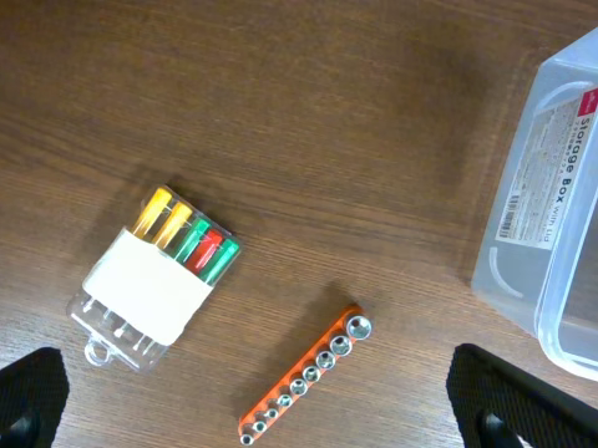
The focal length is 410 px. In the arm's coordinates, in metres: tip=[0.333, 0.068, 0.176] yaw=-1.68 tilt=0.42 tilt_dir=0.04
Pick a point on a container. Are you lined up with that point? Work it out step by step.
Container: at (564, 275)
Where the gripper would land: (276, 263)
Offset right in the image ≈ 0.129 m
Offset up in the image ≈ 0.010 m (measured in the arm's xy plane; from this camera angle, the point appears below the landing spot)
Image right, in the arm's axes = (cos(yaw), sin(yaw)) = (cos(-1.68), sin(-1.68)) = (-0.109, -0.994)
Image up, in the arm's axes = (-sin(yaw), cos(yaw)) = (0.994, -0.109)
Move = offset right × image right + offset up × image up = 0.129 × (-0.109, -0.994) + 0.010 × (0.994, -0.109) = (-0.004, -0.129) m
Target = tip + move = (0.333, 0.068) + (-0.004, -0.129) = (0.329, -0.061) m
Distance to move = √((-0.004)² + (-0.129)²) = 0.129 m
Lined up (within 0.02 m)? 0.129 ≥ 0.02, so no
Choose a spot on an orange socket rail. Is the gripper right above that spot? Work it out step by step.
Orange socket rail: at (254, 416)
Where the gripper would land: (276, 263)
Offset right in the image ≈ -0.014 m
Offset up in the image ≈ -0.103 m
Image right, in the arm's axes = (cos(yaw), sin(yaw)) = (cos(-1.68), sin(-1.68)) = (-0.109, -0.994)
Image up, in the arm's axes = (-sin(yaw), cos(yaw)) = (0.994, -0.109)
Move = offset right × image right + offset up × image up = -0.014 × (-0.109, -0.994) + (-0.103) × (0.994, -0.109) = (-0.101, 0.025) m
Target = tip + move = (0.333, 0.068) + (-0.101, 0.025) = (0.232, 0.093) m
Distance to move = √((-0.101)² + 0.025²) = 0.104 m
Lined up (within 0.02 m)? 0.104 ≥ 0.02, so no
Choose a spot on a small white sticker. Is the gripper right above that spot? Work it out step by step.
Small white sticker: at (556, 142)
Where the gripper would land: (276, 263)
Offset right in the image ≈ 0.147 m
Offset up in the image ≈ 0.073 m
Image right, in the arm's axes = (cos(yaw), sin(yaw)) = (cos(-1.68), sin(-1.68)) = (-0.109, -0.994)
Image up, in the arm's axes = (-sin(yaw), cos(yaw)) = (0.994, -0.109)
Move = offset right × image right + offset up × image up = 0.147 × (-0.109, -0.994) + 0.073 × (0.994, -0.109) = (0.057, -0.154) m
Target = tip + move = (0.333, 0.068) + (0.057, -0.154) = (0.390, -0.086) m
Distance to move = √(0.057² + (-0.154)²) = 0.164 m
Lined up (within 0.02 m)? 0.164 ≥ 0.02, so no
